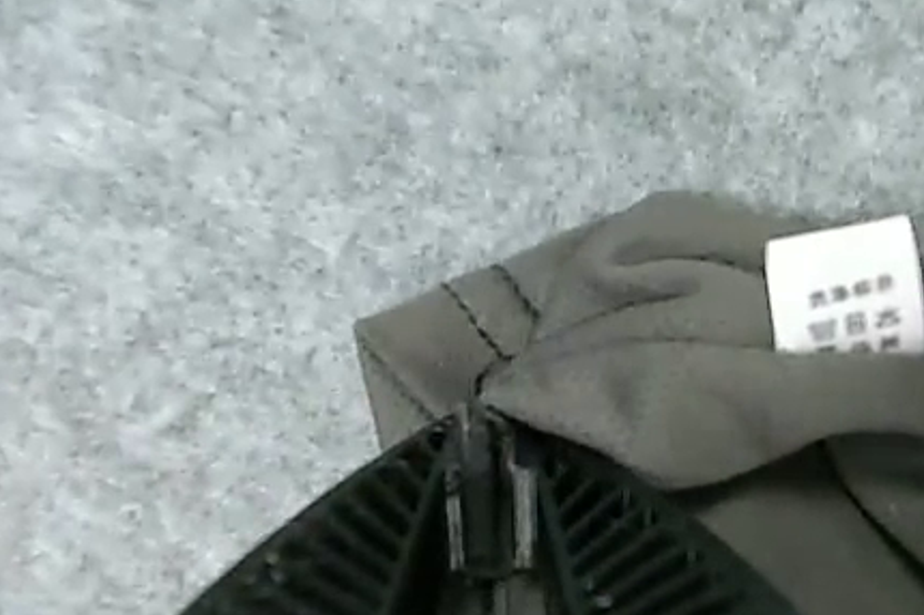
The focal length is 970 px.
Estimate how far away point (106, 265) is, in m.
0.130
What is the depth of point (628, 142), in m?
0.127
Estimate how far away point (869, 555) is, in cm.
12.6
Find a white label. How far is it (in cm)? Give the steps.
Position in the image: (847, 287)
Endpoints: (770, 303), (922, 282)
Size in the image = √((922 − 770)² + (303 − 282)²) = 153 px
Actual size ≈ 1.8 cm
Depth = focal length × actual size ÷ size in the image = 970 × 1.8 ÷ 153 = 11.4 cm
